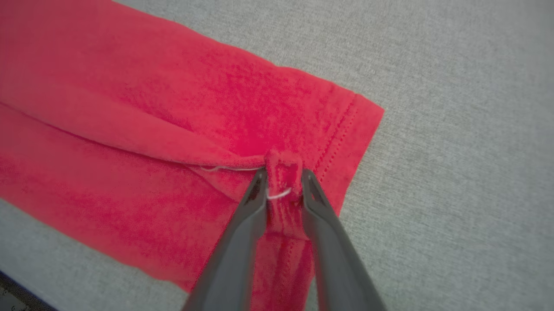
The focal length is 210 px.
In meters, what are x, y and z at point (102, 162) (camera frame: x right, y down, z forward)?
(-0.097, 0.004, 0.117)

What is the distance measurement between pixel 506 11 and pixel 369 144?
0.195m

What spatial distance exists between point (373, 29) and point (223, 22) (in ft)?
0.355

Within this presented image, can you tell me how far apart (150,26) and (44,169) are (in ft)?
0.350

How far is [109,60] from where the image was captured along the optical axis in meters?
0.129

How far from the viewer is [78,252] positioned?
0.371 feet

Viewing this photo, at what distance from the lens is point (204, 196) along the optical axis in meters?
0.113

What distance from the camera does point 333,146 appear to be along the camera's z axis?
0.112 m

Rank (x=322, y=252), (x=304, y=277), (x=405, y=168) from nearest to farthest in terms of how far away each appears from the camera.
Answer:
1. (x=322, y=252)
2. (x=304, y=277)
3. (x=405, y=168)

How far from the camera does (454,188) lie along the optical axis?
11.8cm

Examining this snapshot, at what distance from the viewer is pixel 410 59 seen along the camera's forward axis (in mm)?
144

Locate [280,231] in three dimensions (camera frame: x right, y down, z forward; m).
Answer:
(0.002, 0.036, 0.101)

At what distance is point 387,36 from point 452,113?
2.74 inches

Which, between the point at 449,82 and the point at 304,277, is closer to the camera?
the point at 304,277

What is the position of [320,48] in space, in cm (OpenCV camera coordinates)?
(3.0, -7.3, 14.4)

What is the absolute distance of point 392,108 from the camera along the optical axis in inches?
5.19

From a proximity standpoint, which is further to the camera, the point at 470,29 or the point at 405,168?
the point at 470,29

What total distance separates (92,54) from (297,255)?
173 mm

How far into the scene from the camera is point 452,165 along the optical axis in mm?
122

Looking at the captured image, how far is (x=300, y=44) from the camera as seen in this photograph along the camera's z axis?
0.145 meters

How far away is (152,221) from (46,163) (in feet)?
0.244

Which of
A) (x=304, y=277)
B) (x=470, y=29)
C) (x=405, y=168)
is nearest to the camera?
(x=304, y=277)
